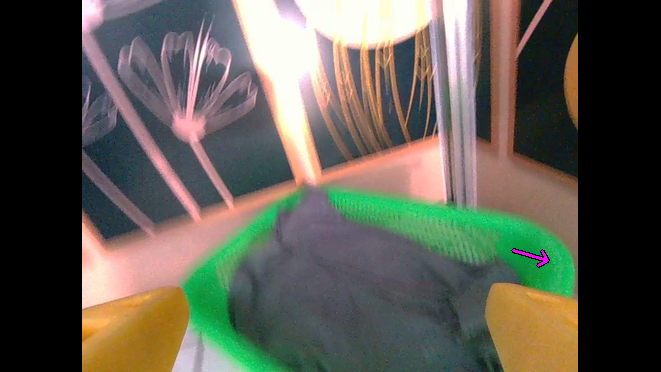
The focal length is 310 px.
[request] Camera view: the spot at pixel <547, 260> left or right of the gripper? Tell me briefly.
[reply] Right.
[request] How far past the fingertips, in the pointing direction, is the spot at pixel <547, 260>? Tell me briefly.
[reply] 0.156m along the approach axis.
